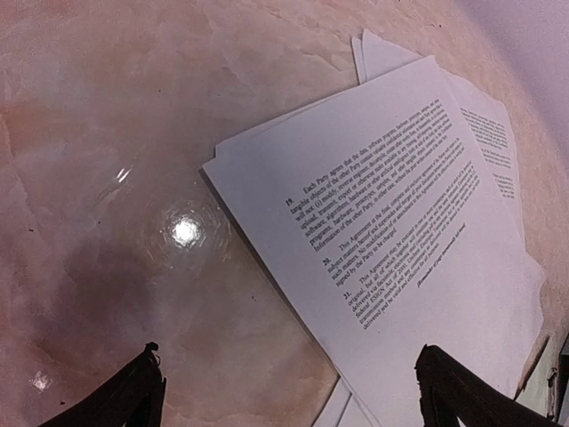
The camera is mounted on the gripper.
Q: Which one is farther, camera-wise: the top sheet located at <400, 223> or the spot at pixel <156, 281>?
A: the top sheet located at <400, 223>
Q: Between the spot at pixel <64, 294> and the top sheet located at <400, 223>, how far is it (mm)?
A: 177 mm
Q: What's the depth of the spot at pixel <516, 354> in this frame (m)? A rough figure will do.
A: 0.22 m
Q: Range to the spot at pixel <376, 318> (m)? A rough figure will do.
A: 0.16 m
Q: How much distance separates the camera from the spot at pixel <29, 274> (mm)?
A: 98 mm
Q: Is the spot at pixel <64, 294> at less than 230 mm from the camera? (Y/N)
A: Y
